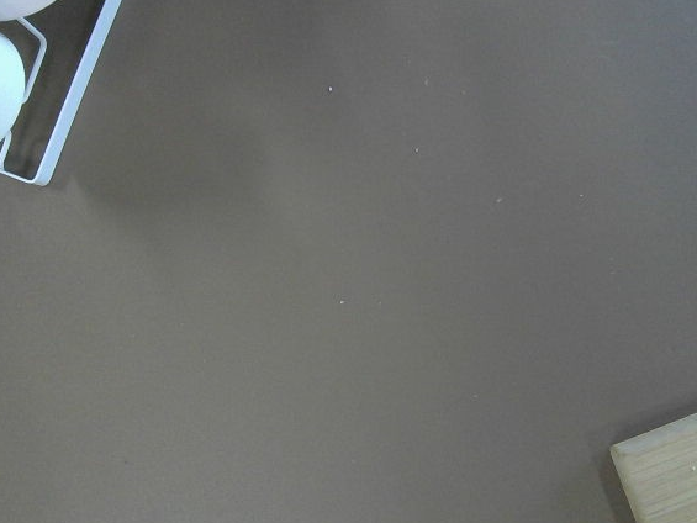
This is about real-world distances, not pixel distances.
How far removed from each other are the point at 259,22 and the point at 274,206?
0.117 metres

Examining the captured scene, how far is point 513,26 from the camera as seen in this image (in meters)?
0.362

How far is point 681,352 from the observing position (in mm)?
356

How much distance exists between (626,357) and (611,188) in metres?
0.107

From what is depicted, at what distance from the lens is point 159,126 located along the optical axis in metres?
0.365

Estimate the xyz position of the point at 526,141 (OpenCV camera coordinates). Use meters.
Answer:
(0.112, -0.076, 0.360)

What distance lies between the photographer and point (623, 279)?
35.7 centimetres

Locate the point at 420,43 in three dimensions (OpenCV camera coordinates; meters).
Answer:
(0.045, -0.137, 0.363)

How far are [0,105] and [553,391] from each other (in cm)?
34.0

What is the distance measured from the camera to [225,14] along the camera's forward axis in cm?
36.6

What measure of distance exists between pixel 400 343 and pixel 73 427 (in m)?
0.212

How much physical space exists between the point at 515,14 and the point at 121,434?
36.3 centimetres

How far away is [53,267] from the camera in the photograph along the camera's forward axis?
0.365 metres

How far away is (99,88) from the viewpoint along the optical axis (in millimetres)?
366

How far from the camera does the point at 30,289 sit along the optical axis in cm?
36.5

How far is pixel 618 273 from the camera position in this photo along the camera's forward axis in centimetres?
35.7

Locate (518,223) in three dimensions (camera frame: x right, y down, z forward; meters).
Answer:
(0.107, -0.024, 0.359)

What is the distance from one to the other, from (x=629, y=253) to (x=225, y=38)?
0.289m
